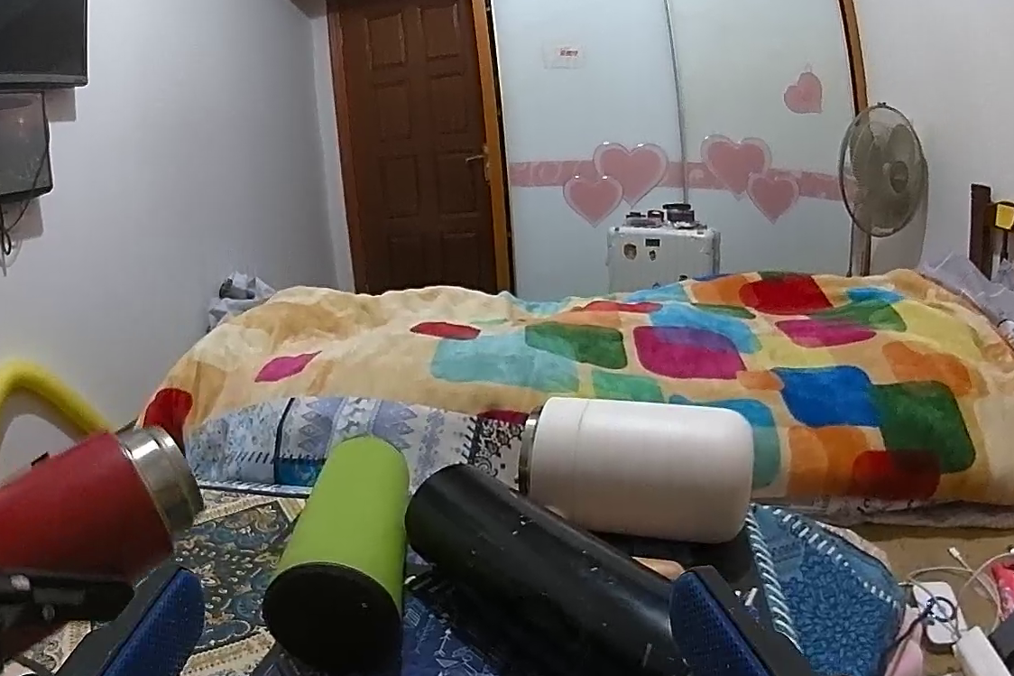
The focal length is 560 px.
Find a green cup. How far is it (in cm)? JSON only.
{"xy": [346, 569], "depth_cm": 23.4}
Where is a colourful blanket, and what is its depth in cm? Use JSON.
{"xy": [676, 352], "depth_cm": 73.3}
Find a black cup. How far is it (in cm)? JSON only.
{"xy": [549, 596], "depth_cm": 21.8}
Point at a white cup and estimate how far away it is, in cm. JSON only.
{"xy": [640, 465], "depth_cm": 29.5}
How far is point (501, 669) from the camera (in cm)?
24.5
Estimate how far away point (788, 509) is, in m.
0.56
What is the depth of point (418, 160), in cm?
263.1
